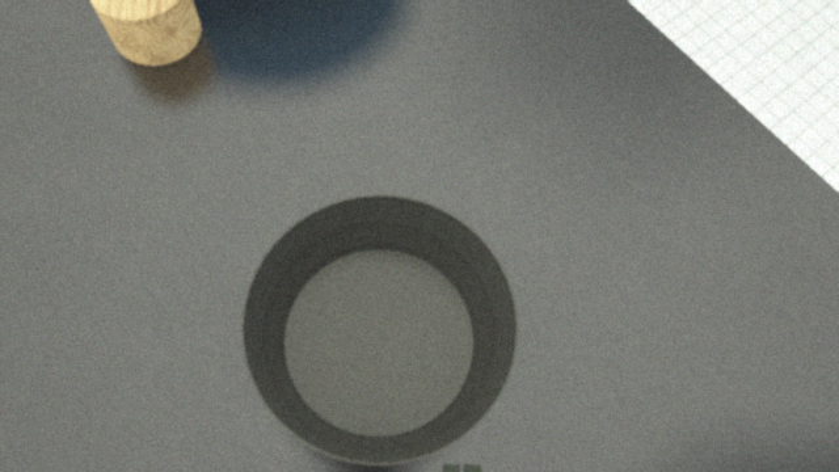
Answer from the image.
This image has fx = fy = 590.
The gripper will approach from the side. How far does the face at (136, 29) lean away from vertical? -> 0 deg
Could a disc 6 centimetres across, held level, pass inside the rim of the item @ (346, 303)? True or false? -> true
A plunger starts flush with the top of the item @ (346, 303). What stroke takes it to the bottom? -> 4 centimetres
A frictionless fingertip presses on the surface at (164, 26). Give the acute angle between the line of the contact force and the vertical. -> 90 deg
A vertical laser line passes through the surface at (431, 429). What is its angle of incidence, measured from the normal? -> 68 deg
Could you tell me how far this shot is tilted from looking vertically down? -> 23 deg
